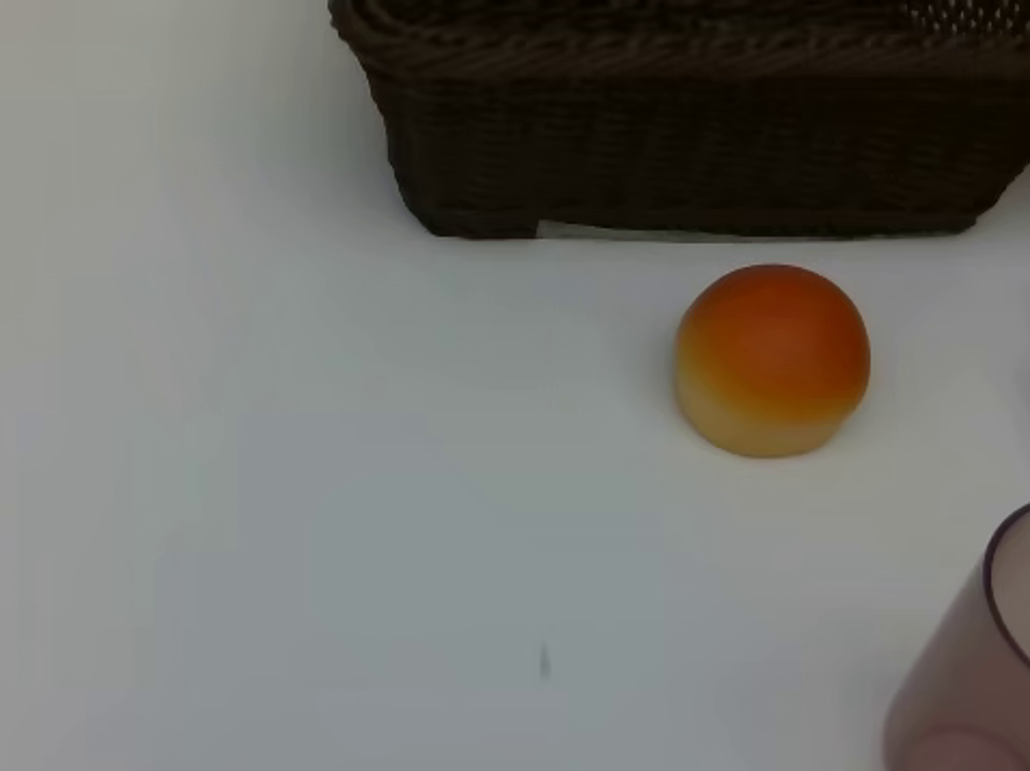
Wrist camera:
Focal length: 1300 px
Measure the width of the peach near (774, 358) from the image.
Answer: 6.5 cm.
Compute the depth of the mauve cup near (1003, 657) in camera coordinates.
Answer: 30.7 cm.
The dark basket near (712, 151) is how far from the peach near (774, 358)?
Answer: 8.8 cm.
